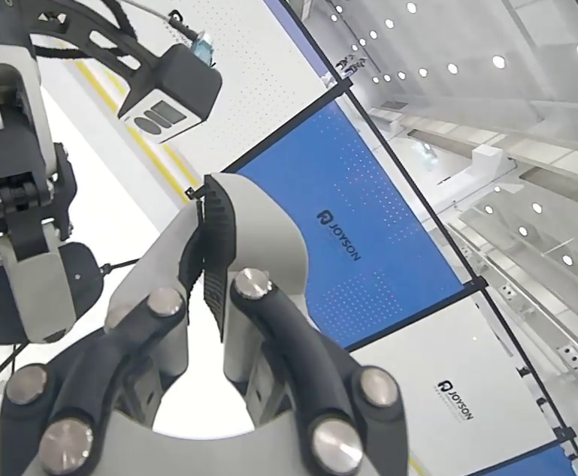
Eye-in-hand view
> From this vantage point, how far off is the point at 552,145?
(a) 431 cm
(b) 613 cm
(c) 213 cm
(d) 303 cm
a
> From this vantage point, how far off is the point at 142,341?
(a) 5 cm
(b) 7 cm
b
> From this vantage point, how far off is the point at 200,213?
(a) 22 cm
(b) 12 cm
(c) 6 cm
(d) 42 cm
b
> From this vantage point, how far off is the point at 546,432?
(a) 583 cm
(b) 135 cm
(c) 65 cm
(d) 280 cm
d
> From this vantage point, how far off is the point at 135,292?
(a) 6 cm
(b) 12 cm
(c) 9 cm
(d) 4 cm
c
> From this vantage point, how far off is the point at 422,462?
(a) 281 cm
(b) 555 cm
a
